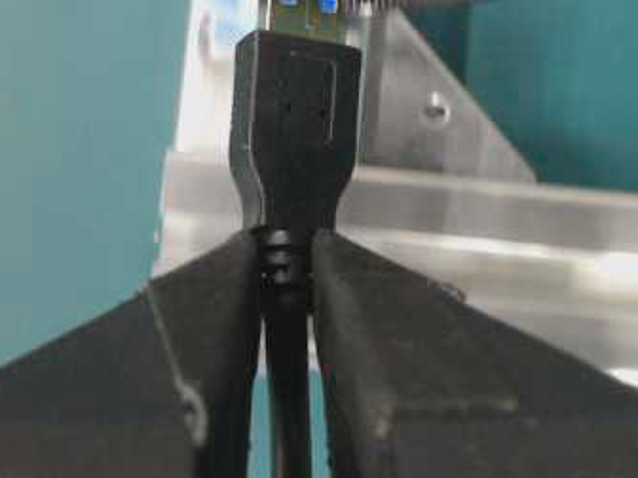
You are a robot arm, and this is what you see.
Looking through the camera, the point at (x=490, y=110) is about 227 mm away.
The camera's distance to the point at (x=323, y=126) comes out to 167 mm.
Measured from the camera, the point at (x=373, y=234) is 195 mm away.
